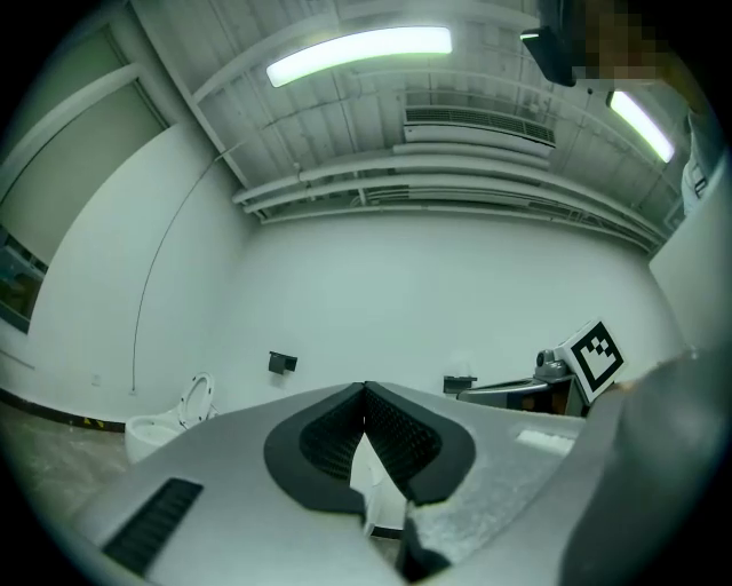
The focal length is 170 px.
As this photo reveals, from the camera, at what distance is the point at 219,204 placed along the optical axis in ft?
4.89

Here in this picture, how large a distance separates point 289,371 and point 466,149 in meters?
2.20

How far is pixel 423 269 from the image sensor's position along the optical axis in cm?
129.3

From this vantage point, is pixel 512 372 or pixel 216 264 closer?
pixel 512 372

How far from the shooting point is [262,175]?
175.7 cm

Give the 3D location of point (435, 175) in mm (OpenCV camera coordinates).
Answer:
(596, -1010, 1253)

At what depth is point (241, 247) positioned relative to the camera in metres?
1.89

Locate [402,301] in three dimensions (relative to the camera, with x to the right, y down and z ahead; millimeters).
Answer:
(259, 59, 1207)

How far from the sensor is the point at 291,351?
119.1cm

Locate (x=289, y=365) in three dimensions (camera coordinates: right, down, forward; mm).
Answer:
(-541, 519, 1125)

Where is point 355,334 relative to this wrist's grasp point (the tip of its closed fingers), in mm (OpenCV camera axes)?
(-80, 232, 1052)

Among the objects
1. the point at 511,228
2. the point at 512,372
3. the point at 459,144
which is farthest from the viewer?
the point at 511,228

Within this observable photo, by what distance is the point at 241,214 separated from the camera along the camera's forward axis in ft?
6.00

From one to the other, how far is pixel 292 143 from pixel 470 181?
182.7 cm

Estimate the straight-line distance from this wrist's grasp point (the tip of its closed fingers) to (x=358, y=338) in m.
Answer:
1.07

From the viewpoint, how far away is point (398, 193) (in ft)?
5.11

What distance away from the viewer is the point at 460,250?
131.1 centimetres

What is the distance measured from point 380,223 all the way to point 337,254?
52.6 cm

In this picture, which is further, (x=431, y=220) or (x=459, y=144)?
(x=431, y=220)

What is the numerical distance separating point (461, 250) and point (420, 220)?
499mm

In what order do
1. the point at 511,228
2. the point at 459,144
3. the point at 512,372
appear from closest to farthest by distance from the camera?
the point at 512,372, the point at 459,144, the point at 511,228

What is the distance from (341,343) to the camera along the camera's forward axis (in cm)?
114.9

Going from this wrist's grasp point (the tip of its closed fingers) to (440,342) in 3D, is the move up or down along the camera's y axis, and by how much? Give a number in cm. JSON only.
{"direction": "down", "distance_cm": 26.3}

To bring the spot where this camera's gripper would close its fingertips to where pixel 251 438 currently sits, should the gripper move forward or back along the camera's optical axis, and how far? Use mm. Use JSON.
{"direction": "back", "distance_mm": 64}

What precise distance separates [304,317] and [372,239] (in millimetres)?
901

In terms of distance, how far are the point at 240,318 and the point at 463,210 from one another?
235.6cm
